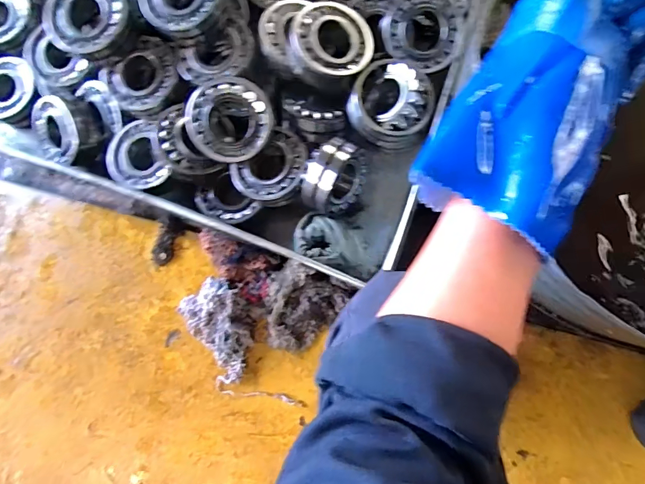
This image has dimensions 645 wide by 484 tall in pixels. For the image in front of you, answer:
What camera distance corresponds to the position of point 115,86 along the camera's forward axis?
58.7 cm

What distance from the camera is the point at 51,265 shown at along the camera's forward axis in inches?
34.48

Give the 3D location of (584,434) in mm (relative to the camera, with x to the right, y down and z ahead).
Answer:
(442, 323, 723)

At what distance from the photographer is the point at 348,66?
570 mm

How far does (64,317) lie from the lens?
857 millimetres

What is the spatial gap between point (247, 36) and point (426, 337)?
52.3 cm

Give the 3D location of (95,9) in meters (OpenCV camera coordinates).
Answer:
(-0.302, -0.311, 0.553)

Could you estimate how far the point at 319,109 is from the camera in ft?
2.07

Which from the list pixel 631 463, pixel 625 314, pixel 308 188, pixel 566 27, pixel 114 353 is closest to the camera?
pixel 566 27

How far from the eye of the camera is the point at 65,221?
83.9 centimetres

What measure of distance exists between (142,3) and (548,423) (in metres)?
0.90

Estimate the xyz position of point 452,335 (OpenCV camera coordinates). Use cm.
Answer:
(7.4, 5.2, 24.0)

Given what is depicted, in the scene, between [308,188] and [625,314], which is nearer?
[625,314]

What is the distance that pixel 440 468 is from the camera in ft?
0.74

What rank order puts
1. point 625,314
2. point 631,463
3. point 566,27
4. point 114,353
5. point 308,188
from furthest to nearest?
1. point 114,353
2. point 631,463
3. point 308,188
4. point 625,314
5. point 566,27

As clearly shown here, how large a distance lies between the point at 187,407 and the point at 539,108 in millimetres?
787

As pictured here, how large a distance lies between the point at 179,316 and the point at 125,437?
0.27 metres

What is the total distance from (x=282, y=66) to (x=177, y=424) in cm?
67.2

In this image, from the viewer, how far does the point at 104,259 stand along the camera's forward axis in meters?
0.84

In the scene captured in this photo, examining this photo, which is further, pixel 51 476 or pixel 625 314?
pixel 51 476

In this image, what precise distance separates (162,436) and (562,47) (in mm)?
874

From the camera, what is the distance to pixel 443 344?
0.24 metres

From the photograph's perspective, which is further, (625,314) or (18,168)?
(18,168)
